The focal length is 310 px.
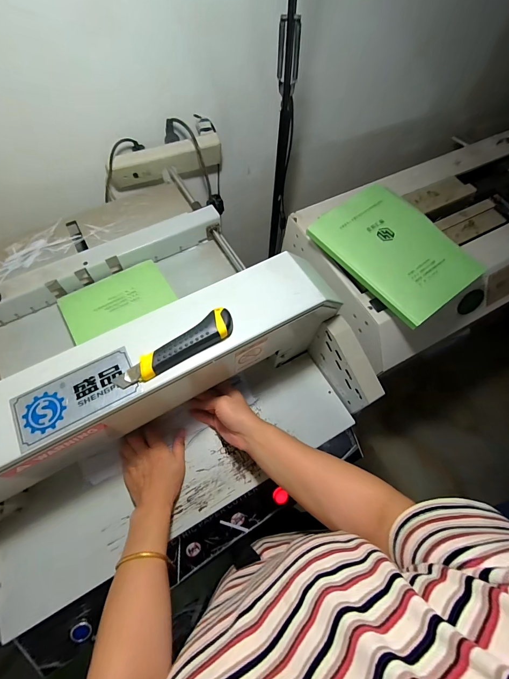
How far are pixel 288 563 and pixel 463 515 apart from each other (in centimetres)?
16.2

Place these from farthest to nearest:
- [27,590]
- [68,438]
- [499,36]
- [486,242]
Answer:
1. [499,36]
2. [486,242]
3. [27,590]
4. [68,438]

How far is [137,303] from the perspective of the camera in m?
0.606

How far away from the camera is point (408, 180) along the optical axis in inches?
33.28

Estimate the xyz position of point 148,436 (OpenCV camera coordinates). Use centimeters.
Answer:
(-17.1, 15.4, 48.8)

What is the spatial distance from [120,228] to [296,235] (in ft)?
1.413

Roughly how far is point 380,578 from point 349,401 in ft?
1.156

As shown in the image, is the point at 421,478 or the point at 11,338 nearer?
the point at 11,338

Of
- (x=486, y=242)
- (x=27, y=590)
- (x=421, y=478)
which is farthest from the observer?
(x=421, y=478)

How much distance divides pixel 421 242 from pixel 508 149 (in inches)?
25.83

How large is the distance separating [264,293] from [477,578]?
348 millimetres

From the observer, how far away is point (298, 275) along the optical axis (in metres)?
0.454

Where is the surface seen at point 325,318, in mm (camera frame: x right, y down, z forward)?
(116, -36, 512)

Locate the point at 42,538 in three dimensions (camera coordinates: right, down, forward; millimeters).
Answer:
(-335, 312, 473)

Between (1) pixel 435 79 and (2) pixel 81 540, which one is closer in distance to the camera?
(2) pixel 81 540

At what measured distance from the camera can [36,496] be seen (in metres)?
0.486

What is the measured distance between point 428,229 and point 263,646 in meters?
0.721

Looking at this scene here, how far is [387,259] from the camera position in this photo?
62.9cm

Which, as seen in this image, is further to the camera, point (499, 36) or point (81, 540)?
point (499, 36)

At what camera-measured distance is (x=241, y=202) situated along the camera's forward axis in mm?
1096

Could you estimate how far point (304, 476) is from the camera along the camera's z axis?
0.406 meters

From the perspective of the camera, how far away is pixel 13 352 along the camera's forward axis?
584mm

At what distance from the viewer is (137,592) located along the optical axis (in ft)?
1.114
